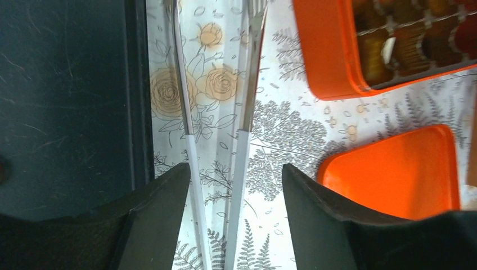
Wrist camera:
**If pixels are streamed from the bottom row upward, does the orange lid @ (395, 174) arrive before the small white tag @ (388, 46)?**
yes

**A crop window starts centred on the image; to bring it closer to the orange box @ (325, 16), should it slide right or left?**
right

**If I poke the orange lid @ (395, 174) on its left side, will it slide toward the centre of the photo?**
no

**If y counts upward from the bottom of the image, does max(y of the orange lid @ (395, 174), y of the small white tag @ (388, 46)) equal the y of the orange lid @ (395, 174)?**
no

